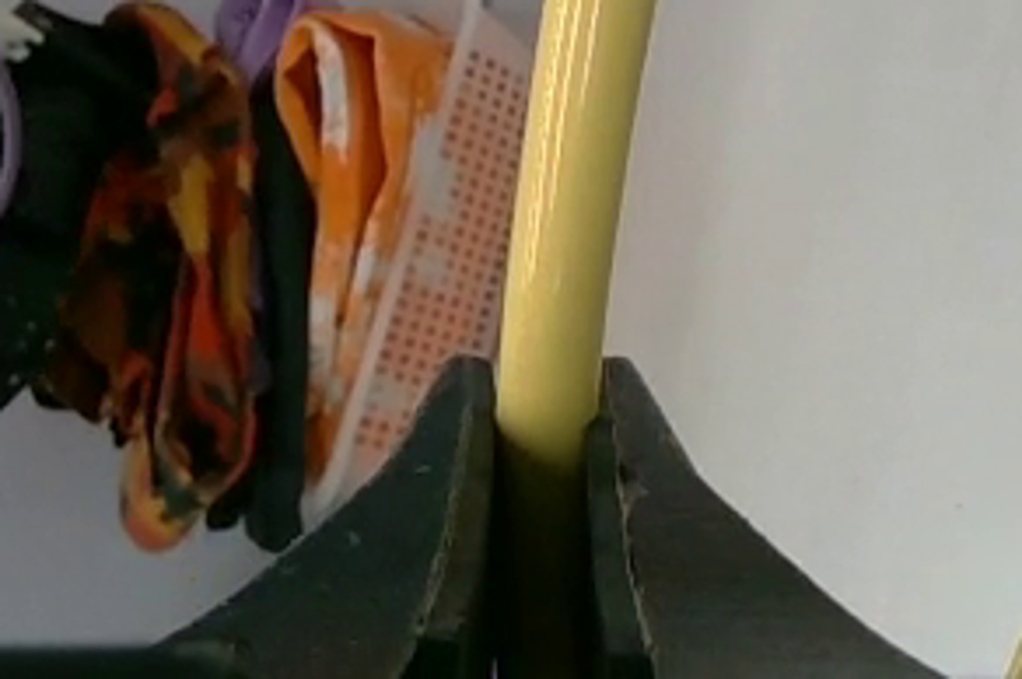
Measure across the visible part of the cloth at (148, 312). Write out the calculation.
Real size ≈ 31.6 cm
Endpoints: (148, 5), (148, 547)
Size in pixels = 547 - 5 = 542 px
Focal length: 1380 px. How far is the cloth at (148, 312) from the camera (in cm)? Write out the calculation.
Distance = focal length × real size / size in pixels = 1380 × 31.6 / 542 = 80.5 cm
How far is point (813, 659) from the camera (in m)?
0.074
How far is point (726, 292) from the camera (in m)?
0.718
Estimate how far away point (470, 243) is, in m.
0.847
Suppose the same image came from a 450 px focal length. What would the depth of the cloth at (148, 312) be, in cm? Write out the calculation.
Distance = focal length × real size / size in pixels = 450 × 31.6 / 542 = 26.2 cm
